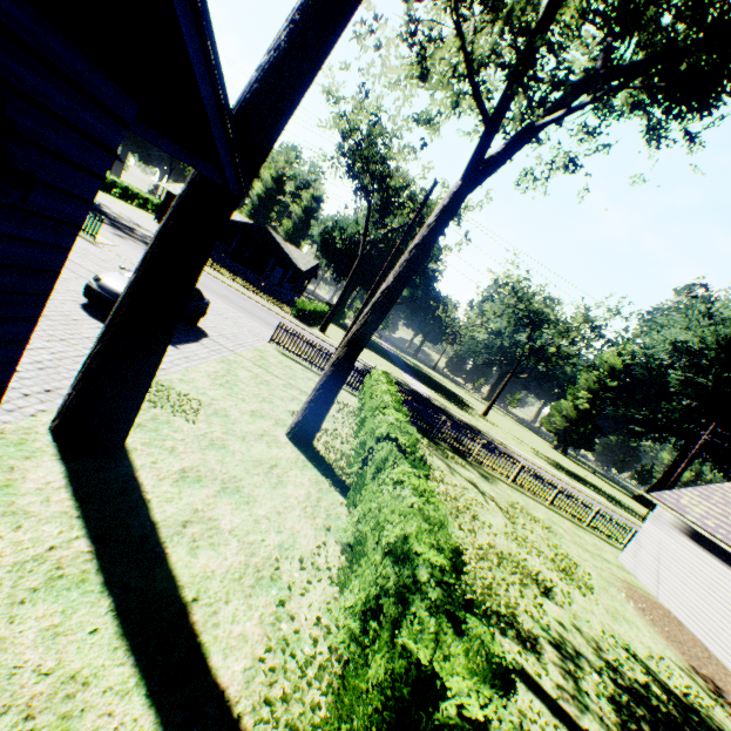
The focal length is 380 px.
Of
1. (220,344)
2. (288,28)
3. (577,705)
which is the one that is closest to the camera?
(288,28)

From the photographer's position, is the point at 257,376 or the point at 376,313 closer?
the point at 376,313

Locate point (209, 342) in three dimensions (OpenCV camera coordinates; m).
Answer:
(-5.90, -0.88, 14.12)

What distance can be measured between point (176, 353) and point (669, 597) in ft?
68.2

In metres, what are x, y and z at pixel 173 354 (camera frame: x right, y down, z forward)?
(-5.68, -0.31, 11.01)

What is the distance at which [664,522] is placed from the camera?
1699 cm

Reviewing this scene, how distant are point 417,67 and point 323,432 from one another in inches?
379

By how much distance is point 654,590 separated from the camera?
1587cm

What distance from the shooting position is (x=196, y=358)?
11.8m

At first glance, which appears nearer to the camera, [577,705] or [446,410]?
[577,705]

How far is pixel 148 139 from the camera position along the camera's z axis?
420 centimetres

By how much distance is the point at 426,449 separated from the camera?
17213 mm

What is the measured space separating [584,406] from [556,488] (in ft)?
181

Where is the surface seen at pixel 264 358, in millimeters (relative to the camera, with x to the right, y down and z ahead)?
(-4421, -298, 16333)

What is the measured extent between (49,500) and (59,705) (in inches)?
94.3

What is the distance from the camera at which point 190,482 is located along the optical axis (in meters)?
6.31

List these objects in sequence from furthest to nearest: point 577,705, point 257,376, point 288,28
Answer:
point 257,376 → point 577,705 → point 288,28

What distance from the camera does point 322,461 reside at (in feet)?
32.2

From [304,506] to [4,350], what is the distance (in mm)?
5561

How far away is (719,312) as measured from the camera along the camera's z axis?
55338mm

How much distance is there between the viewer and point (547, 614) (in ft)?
29.2

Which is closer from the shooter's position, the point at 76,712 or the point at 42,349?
the point at 76,712

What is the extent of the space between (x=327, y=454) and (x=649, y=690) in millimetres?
8920
